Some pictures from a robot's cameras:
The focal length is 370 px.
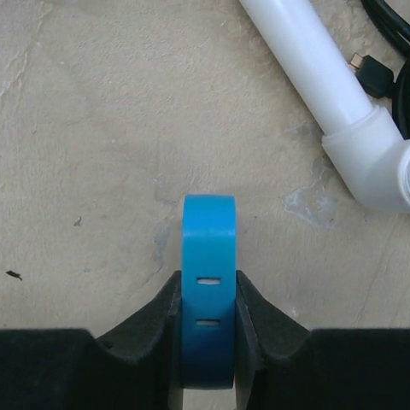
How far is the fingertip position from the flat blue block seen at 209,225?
4.2 centimeters
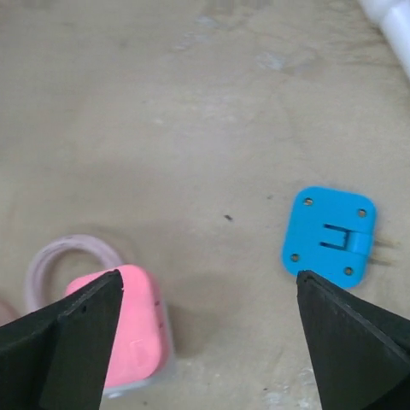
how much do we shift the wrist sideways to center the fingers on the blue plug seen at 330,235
8.0 centimeters right
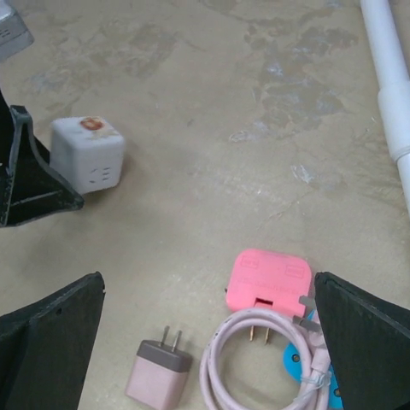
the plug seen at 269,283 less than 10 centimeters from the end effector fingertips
No
